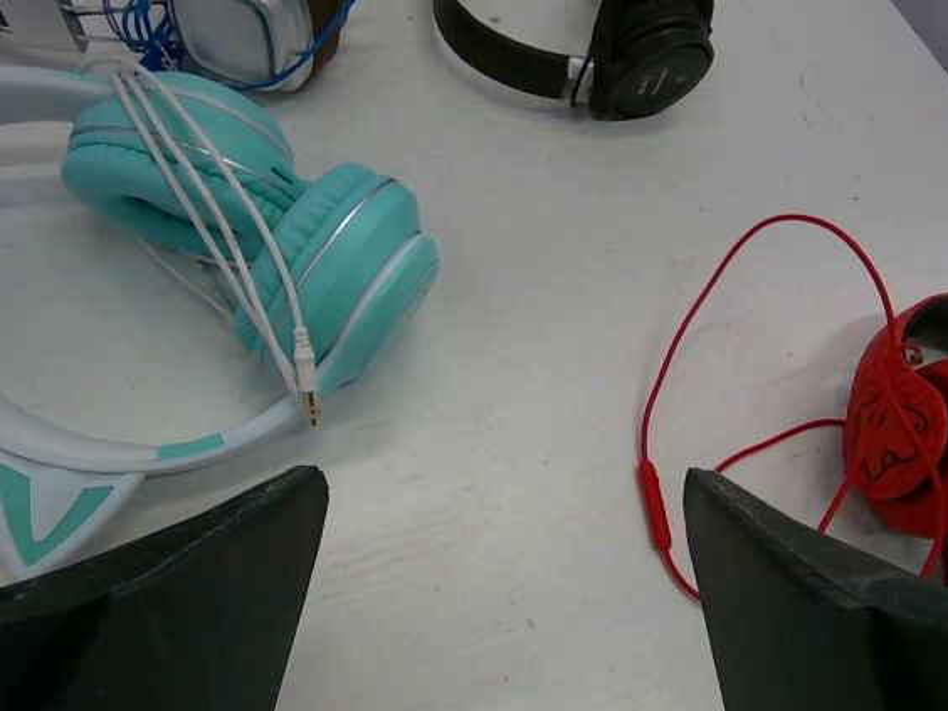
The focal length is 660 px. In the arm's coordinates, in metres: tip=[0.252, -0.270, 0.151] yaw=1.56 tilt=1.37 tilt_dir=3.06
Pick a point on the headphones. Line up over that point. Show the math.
Headphones: at (651, 51)
Spot straight below the gripper: (412, 599)
Error right in the picture ≈ 0.098 m
Error up in the picture ≈ 0.289 m
Picture right, in the arm's axes = (cos(yaw), sin(yaw)) = (cos(1.56), sin(1.56)) = (0.011, 1.000)
Picture up, in the arm's axes = (-sin(yaw), cos(yaw)) = (-1.000, 0.011)
Move = error right · picture right + error up · picture up = 0.098 · (0.011, 1.000) + 0.289 · (-1.000, 0.011) = (-0.288, 0.101) m
Target = tip + move = (0.252, -0.270) + (-0.288, 0.101) = (-0.036, -0.169) m
Distance to move = √((-0.288)² + 0.101²) = 0.305 m
Lined up already (within 0.02 m)? 0.305 ≥ 0.02, so no
